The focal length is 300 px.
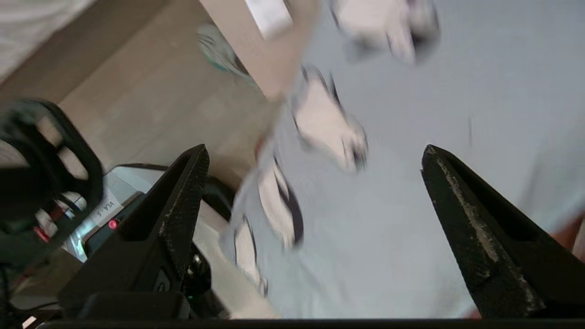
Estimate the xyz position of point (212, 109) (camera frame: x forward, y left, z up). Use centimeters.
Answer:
(105.0, 28.7, 19.4)

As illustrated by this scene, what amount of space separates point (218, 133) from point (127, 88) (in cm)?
36.3

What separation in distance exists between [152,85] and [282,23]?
0.768m

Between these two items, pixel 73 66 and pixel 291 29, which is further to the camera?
pixel 73 66

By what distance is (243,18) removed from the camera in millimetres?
468

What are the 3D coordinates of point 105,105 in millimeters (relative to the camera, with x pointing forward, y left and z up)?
(1064, 681, 215)

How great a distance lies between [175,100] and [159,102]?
6.3 centimetres

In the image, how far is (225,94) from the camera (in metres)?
1.039

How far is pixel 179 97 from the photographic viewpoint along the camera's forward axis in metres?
1.050

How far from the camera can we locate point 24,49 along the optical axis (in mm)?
703

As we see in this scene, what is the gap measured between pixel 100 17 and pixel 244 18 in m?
0.690

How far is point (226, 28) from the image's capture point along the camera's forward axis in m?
0.476

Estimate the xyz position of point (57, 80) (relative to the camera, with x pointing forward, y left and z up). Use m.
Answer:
(1.003, 0.808, 0.287)

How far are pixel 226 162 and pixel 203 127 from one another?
0.150 meters

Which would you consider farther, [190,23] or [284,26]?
[190,23]

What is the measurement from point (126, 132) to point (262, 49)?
84.3cm

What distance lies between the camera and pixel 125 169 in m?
0.832

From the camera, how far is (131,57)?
102.8 centimetres

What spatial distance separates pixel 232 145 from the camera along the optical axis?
1064 millimetres

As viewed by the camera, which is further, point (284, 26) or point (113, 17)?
point (113, 17)

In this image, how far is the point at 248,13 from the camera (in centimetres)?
46.5
